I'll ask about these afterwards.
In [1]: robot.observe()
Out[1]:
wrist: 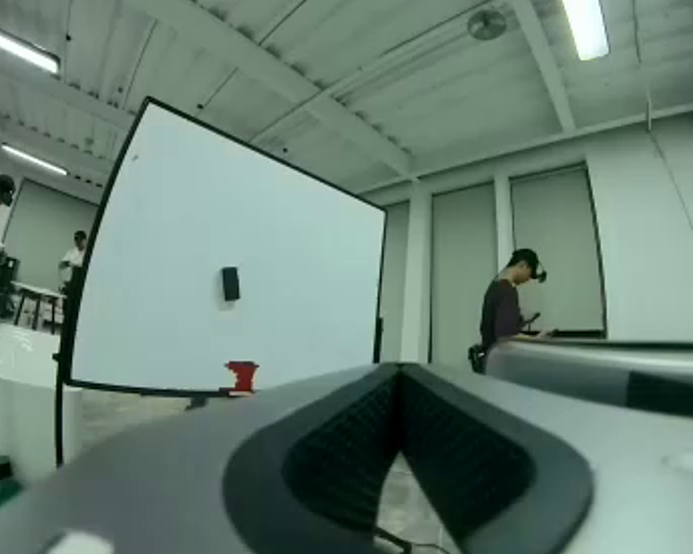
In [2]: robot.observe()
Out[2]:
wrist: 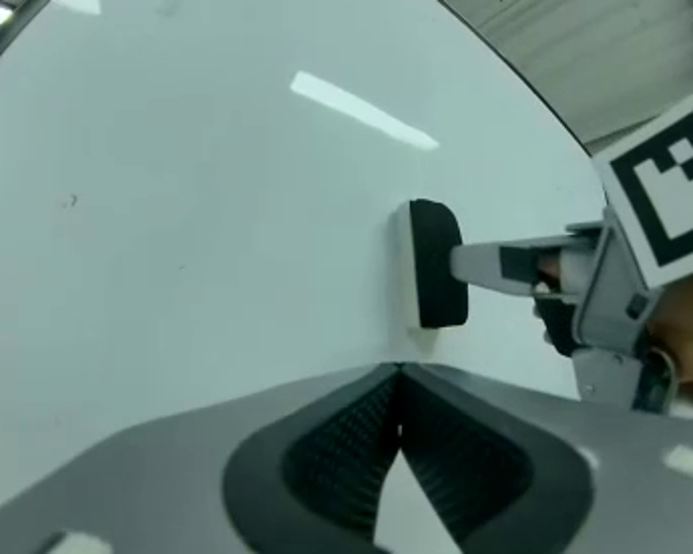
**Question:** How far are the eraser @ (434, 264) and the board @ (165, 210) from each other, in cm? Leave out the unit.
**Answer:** 19

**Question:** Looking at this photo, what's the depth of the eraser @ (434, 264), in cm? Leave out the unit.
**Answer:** 23

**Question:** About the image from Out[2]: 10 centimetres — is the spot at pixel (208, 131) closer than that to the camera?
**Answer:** no

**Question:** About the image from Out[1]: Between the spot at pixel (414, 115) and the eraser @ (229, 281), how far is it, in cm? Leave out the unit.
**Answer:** 181

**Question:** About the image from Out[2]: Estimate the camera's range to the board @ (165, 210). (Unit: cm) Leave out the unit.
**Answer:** 17

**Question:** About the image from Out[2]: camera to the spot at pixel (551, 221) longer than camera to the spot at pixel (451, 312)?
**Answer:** yes

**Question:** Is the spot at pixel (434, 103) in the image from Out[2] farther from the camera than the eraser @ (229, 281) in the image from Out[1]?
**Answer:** no

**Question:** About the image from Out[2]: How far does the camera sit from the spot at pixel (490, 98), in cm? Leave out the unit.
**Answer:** 37

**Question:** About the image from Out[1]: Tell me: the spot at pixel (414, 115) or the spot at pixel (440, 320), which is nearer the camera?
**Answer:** spot at pixel (414, 115)

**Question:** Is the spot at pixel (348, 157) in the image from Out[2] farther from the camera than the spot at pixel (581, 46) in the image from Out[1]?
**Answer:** no

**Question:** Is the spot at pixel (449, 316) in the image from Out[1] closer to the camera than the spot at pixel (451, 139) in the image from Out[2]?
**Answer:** no

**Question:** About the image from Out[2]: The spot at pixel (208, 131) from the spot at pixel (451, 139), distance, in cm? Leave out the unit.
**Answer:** 25

